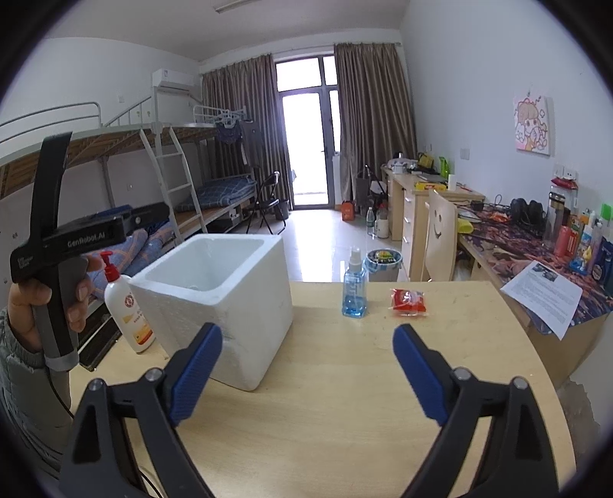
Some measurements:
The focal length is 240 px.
the pump bottle seen at (128, 311) z distance from camera	32 cm
the blue spray bottle seen at (354, 287) z distance from camera	38 cm
the red packet seen at (408, 302) z distance from camera	38 cm
the blue spray bottle seen at (354, 287) grip opening	4 cm
direct distance the blue spray bottle seen at (354, 287)–the red packet seen at (408, 302)	10 cm
